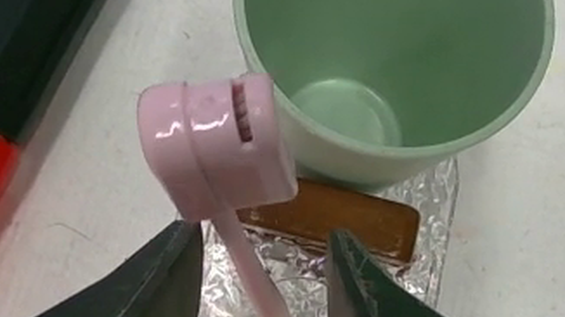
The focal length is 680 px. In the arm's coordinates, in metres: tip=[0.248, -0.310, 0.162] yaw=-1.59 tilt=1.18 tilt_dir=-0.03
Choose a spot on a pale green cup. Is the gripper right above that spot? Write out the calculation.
Pale green cup: at (394, 0)
Going straight down, the gripper lands at: (261, 242)
Error right in the image ≈ 0.045 m
Error up in the image ≈ 0.103 m
Image right, in the arm's axes = (cos(yaw), sin(yaw)) = (cos(-1.59), sin(-1.59)) = (-0.019, -1.000)
Image up, in the arm's axes = (-sin(yaw), cos(yaw)) = (1.000, -0.019)
Move = error right * image right + error up * image up = 0.045 * (-0.019, -1.000) + 0.103 * (1.000, -0.019) = (0.102, -0.047) m
Target = tip + move = (0.248, -0.310) + (0.102, -0.047) = (0.350, -0.357) m
Distance to move = sqrt(0.102^2 + (-0.047)^2) = 0.112 m
Lined up (within 0.02 m)? 0.112 >= 0.02, so no
